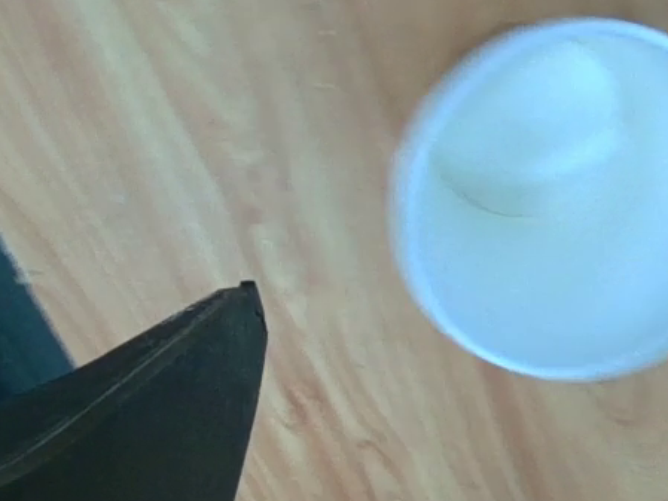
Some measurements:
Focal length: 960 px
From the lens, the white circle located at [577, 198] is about 30.3 cm away.
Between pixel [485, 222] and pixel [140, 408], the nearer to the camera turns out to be pixel [140, 408].
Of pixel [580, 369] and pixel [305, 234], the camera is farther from pixel [305, 234].
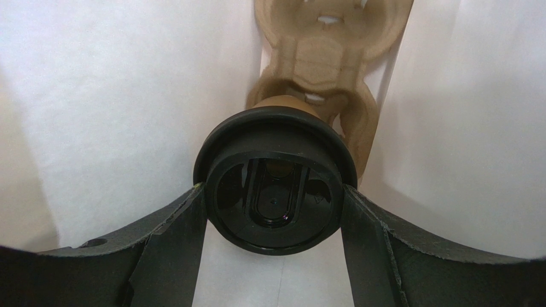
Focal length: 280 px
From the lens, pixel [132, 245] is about 6.8 cm away.
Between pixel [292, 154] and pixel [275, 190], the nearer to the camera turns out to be pixel [292, 154].
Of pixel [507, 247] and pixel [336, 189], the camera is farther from pixel [507, 247].
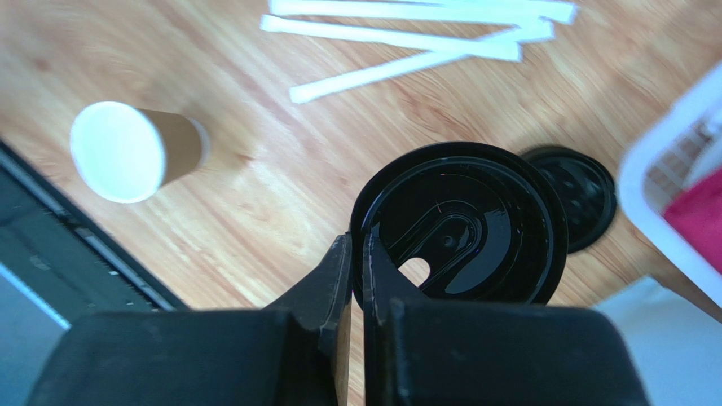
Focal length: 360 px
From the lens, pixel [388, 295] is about 8.5 cm away.
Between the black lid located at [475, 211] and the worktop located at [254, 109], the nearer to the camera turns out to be the black lid.
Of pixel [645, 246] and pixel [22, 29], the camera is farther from pixel [22, 29].
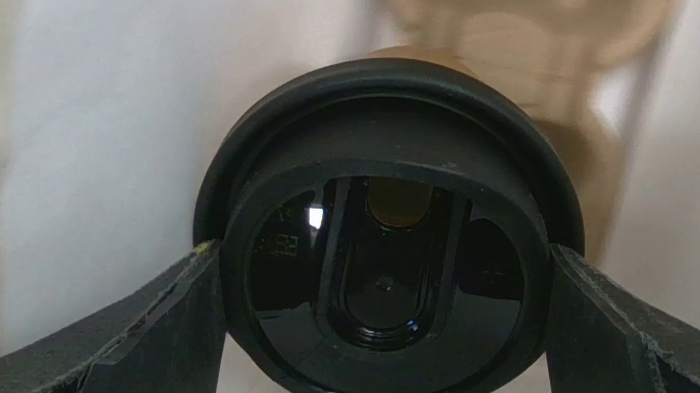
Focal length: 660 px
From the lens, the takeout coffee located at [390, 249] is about 13.8 cm away.
